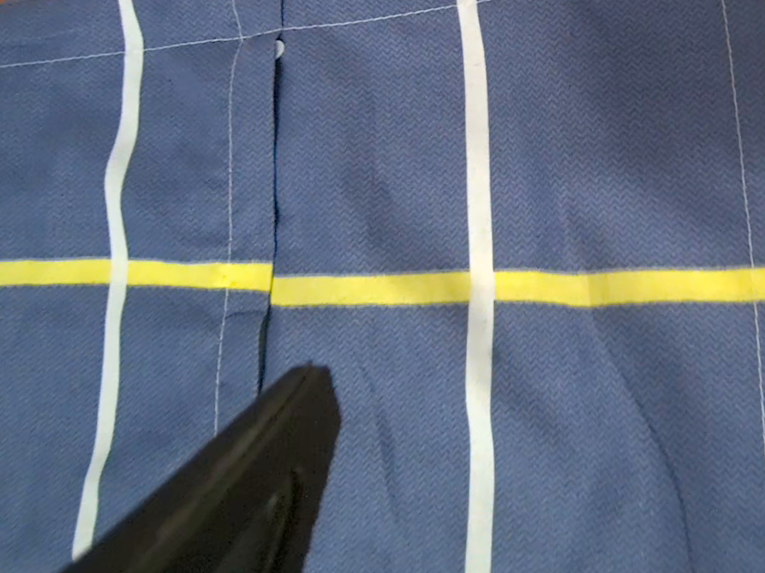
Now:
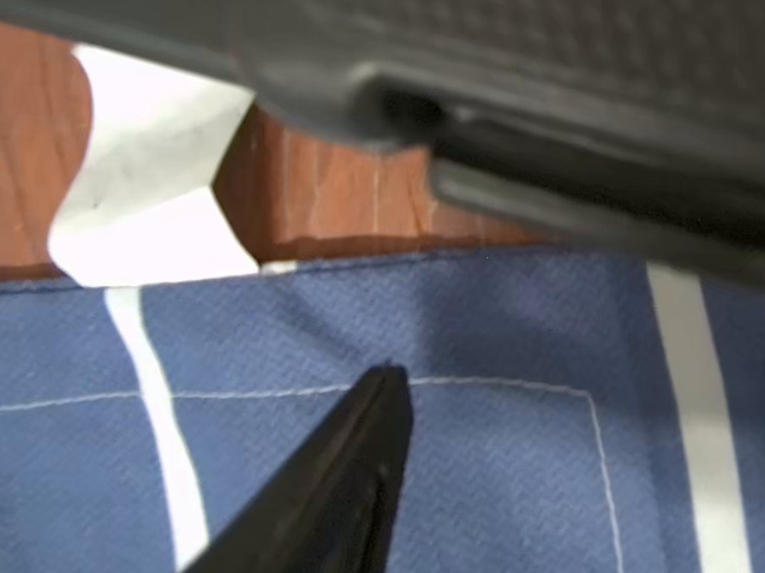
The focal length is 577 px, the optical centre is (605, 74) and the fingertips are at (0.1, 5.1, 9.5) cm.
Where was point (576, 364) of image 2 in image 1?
out of view
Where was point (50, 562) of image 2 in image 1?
[388, 108]
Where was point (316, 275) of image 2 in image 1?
out of view
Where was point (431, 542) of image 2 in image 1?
[625, 78]
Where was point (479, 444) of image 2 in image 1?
[654, 23]
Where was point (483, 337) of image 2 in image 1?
out of view
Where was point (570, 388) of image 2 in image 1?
out of view
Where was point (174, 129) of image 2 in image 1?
out of view
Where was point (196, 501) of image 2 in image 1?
[485, 63]
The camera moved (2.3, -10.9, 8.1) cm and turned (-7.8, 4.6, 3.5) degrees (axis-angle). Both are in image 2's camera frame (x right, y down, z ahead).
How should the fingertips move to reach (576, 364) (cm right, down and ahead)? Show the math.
Match in image 1: out of view, so can't triangulate
Estimated depth ≈ 10.6 cm
Right of the camera ≈ -0.5 cm
Down from the camera ≈ 5.0 cm
Offset = (right, down, depth) − fingertips = (-0.5, 5.0, 10.6) − (0.1, 5.1, 9.5) = (-0.6, -0.1, 1.1) cm
Is that point where the fingertips would close? maybe
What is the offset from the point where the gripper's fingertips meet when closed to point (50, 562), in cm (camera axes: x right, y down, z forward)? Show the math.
Match in image 1: (388, 108)
Lens distortion: small
Without the rotation = (388, 108) rotated by (7.8, -4.6, -3.5) degrees = (334, 44)
Shift in y = 44 − 562 = -518 px
Pixels from centre = 44 − 74 = -30 px
Depth = (focal length × move down − pixels from centre × move ahead) ÷ shift = (577 × (-10.9) − (-30) × 8.1) ÷ (-518) = (-6289.3 − (-243)) ÷ (-518) = -6046.3 ÷ (-518) = 11.7 cm
Right of the camera ≈ -11.3 cm
Down from the camera ≈ 9.3 cm
Offset = (right, down, depth) − fingertips = (-11.3, 9.3, 11.7) − (0.1, 5.1, 9.5) = (-11.4, 4.2, 2.2) cm
Is that point where the fingertips would close? no
